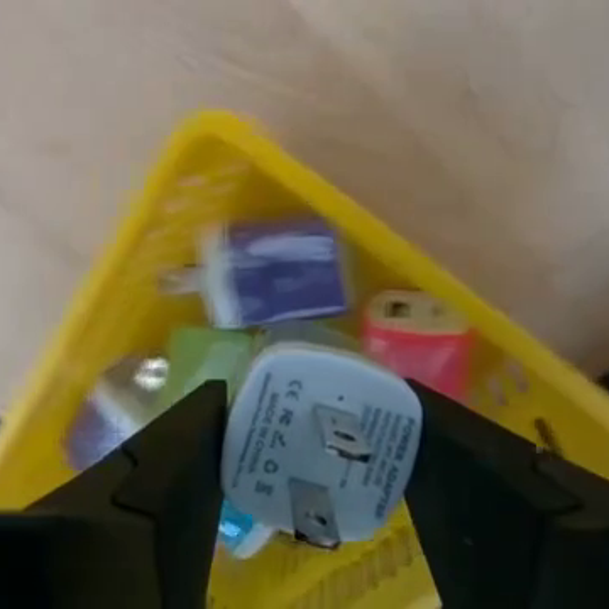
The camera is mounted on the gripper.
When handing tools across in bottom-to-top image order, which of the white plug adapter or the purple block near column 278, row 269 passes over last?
the purple block
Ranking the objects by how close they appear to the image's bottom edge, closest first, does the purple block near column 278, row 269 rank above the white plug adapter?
no
